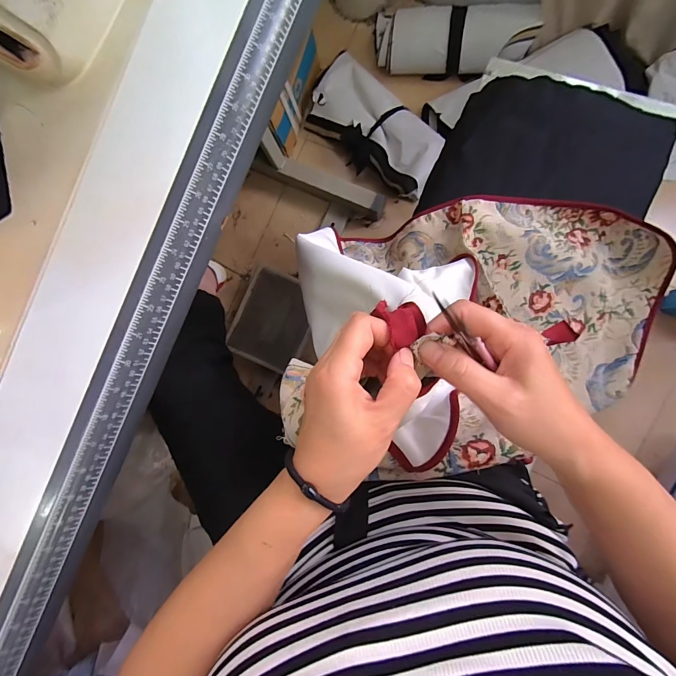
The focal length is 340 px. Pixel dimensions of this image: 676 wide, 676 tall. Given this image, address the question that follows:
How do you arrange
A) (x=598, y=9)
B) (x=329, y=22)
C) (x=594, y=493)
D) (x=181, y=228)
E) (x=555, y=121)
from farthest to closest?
(x=329, y=22)
(x=598, y=9)
(x=555, y=121)
(x=181, y=228)
(x=594, y=493)

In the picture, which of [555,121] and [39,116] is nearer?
[39,116]

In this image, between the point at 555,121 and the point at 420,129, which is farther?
the point at 420,129

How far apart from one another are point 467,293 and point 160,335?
0.362 meters

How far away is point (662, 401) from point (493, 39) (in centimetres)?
97.8

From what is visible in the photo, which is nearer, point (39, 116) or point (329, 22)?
point (39, 116)

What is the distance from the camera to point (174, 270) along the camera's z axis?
290 mm

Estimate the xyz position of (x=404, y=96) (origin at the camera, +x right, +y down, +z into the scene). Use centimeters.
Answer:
(18.5, -66.9, 94.5)

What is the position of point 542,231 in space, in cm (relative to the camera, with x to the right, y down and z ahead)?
(28.4, -14.8, 47.4)

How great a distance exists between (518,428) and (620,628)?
0.108m

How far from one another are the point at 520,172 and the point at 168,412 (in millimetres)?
601

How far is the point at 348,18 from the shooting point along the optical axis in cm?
96.7

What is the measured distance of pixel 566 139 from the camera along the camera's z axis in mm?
477

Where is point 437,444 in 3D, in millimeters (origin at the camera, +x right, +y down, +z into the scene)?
(95, 101, 325)

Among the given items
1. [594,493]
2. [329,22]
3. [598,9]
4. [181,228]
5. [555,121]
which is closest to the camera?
[594,493]

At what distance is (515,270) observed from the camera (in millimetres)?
486

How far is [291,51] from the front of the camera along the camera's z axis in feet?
0.969

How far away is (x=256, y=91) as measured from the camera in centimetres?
28.3

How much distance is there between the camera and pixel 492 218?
475 mm

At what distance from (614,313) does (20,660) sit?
0.779 m

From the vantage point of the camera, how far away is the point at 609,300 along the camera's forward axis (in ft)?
1.555

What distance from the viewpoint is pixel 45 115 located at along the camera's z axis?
0.296 m

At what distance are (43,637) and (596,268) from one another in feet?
2.457
